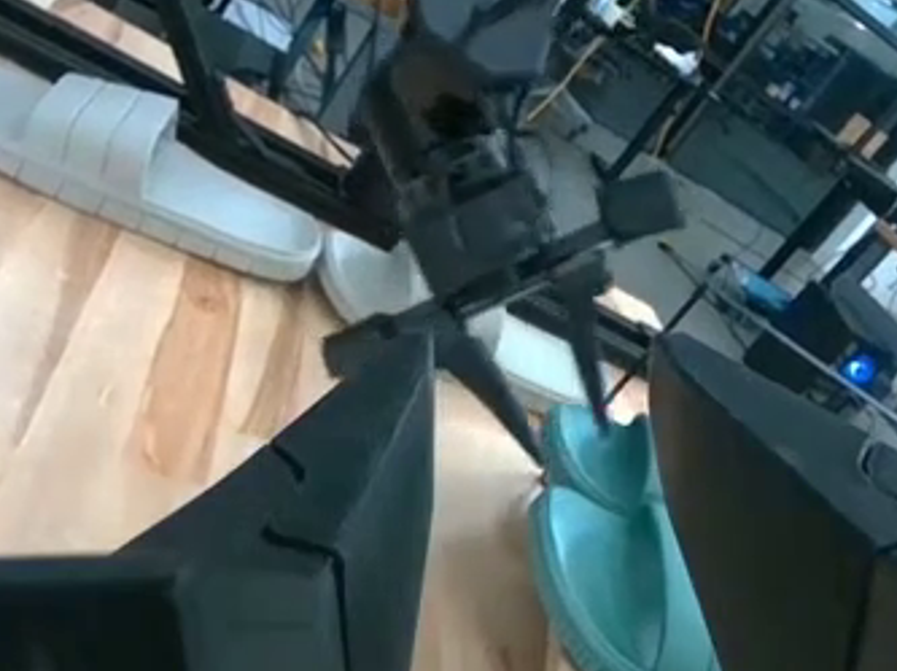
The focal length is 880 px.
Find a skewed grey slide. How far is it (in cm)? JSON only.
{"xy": [74, 138], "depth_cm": 52.9}
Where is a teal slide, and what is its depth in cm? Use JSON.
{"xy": [620, 599], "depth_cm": 42.0}
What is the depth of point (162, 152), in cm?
61.8
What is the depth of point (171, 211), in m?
0.567
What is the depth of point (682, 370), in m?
0.092
